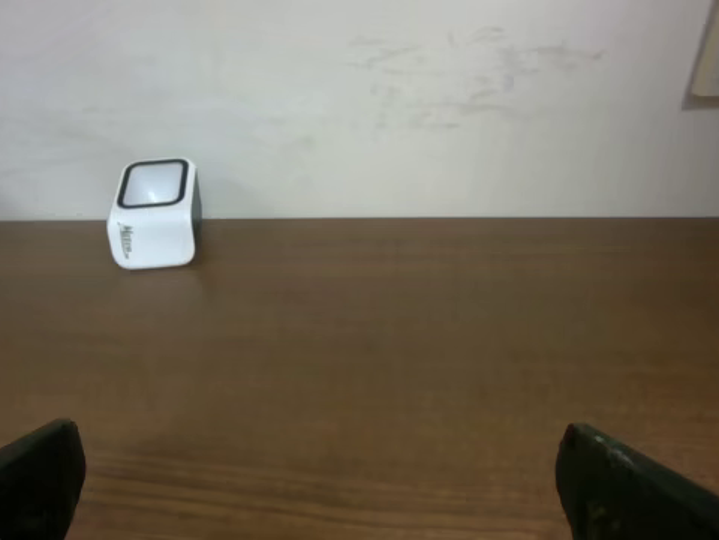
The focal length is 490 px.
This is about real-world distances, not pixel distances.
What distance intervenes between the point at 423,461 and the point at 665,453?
0.147 meters

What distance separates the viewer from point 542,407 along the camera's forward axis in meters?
0.342

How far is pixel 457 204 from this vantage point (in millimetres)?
619

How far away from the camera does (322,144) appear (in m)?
0.586

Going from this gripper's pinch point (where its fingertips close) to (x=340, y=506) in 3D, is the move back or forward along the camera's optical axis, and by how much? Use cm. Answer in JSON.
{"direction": "forward", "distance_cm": 17.8}

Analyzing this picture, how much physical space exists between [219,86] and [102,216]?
0.837ft

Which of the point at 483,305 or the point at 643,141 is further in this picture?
the point at 643,141

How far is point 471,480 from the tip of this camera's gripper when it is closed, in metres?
0.226

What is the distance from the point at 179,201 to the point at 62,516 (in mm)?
469

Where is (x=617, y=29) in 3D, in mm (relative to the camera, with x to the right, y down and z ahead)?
(263, -246, 516)

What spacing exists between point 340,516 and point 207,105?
479mm

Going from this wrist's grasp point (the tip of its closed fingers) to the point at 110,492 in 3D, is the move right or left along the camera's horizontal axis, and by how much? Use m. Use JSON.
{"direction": "left", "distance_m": 0.140}

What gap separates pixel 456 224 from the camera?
24.04 inches

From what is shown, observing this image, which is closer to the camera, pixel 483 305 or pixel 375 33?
pixel 483 305

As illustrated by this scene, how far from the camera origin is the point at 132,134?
23.06 inches

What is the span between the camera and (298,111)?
22.34 inches

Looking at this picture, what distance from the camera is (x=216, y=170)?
1.988 ft

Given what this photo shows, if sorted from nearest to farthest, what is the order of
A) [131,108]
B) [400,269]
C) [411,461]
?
[411,461] < [400,269] < [131,108]

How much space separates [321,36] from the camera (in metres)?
0.526

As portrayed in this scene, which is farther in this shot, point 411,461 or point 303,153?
point 303,153

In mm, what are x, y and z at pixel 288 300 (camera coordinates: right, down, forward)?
(-69, 29, 462)

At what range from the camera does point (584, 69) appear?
53.7 centimetres

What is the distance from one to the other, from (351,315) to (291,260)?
0.419ft

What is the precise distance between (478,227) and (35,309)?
0.493 meters

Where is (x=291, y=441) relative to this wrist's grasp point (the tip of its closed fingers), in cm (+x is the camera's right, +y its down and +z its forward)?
(-3.6, 7.7, 21.9)

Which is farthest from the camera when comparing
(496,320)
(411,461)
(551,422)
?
(496,320)

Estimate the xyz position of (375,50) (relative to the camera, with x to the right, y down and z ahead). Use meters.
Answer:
(0.016, -0.240, 0.532)
